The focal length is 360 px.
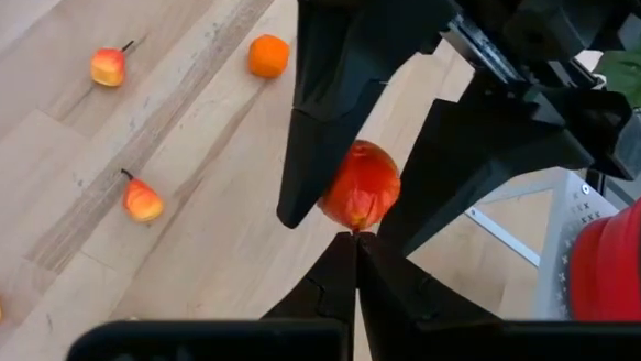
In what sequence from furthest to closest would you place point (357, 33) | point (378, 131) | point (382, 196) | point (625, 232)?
point (378, 131) → point (625, 232) → point (382, 196) → point (357, 33)

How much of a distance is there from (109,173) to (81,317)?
11.4 cm

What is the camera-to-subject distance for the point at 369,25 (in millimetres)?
87

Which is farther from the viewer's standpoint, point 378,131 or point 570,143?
point 378,131

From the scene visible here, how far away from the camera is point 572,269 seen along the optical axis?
276 millimetres

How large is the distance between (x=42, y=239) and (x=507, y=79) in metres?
0.32

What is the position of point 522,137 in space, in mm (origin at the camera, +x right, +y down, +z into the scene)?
(68, -15, 120)

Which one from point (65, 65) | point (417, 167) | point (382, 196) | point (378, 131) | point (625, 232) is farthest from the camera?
point (378, 131)

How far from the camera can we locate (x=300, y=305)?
62mm

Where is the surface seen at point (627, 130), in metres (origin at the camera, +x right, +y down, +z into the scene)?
(0.106, -0.017, 0.123)

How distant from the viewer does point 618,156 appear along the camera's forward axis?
0.410 feet

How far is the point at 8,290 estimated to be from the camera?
0.816 ft

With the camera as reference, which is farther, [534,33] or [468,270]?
[468,270]

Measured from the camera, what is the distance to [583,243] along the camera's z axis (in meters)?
0.28

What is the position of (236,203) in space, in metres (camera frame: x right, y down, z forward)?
(-0.078, 0.021, 0.332)

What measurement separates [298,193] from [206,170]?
242 mm

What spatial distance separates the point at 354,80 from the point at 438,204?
59 mm

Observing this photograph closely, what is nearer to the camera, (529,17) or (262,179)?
(529,17)

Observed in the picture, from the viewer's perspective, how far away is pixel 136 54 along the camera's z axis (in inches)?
12.90

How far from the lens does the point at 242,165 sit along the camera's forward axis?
343mm

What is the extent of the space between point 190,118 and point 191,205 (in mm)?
83

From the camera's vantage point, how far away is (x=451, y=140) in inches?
5.46

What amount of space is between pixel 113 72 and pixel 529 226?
52.5cm
